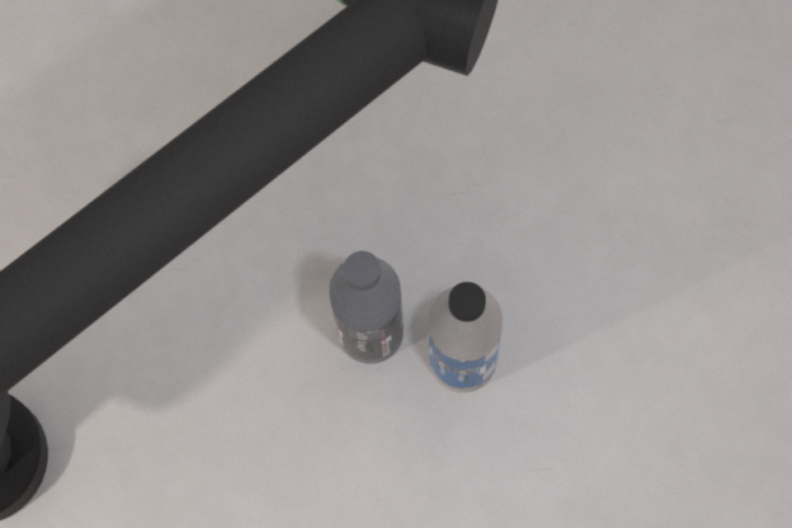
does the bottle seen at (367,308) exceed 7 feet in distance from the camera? No
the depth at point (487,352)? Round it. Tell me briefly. About 4 feet from the camera.
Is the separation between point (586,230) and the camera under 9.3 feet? Yes
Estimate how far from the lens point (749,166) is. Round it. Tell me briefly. Estimated at 5 feet.
